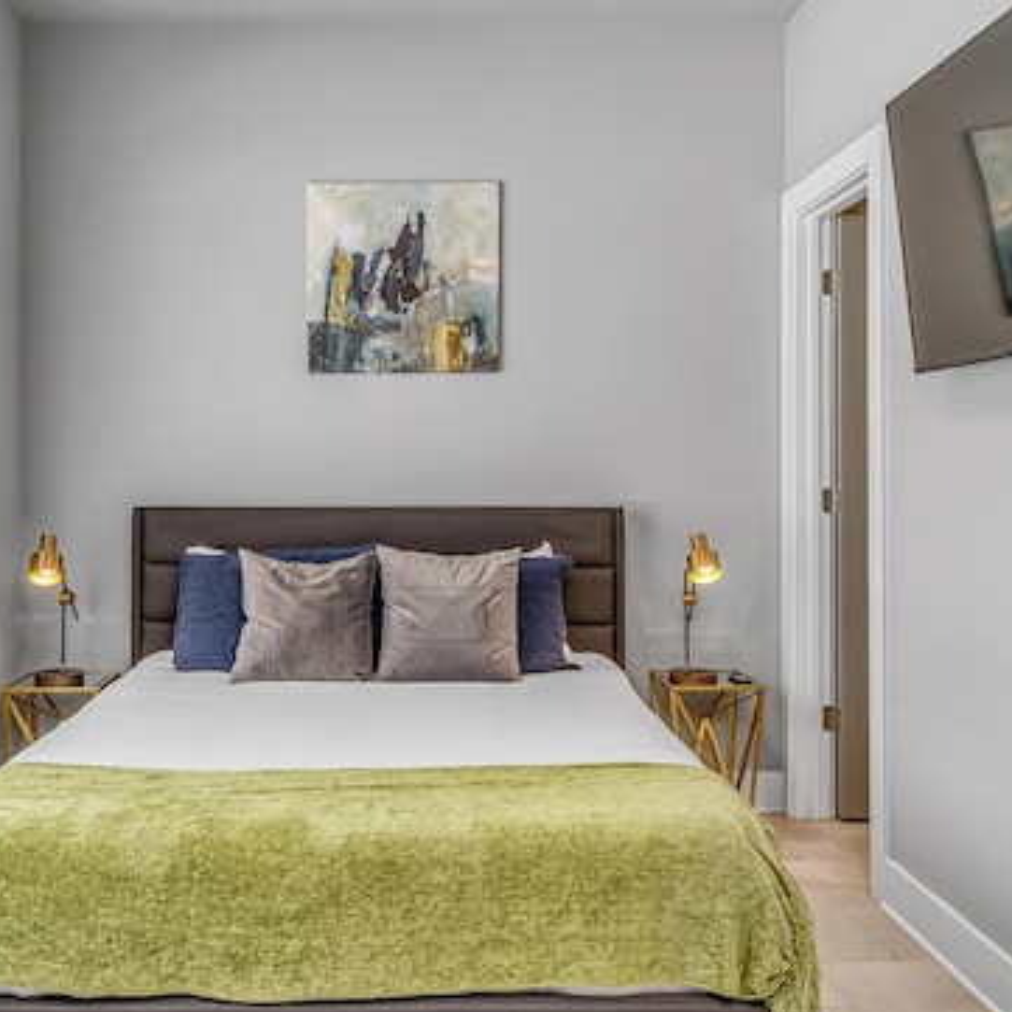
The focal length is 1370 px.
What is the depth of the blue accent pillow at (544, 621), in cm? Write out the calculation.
Edges: (544, 555), (544, 672)
Real span ~ 36.7 cm
Span in pixels = 672 - 555 = 117 px
Depth = focal length * real span / span in pixels = 1370 * 36.7 / 117 = 429.7 cm
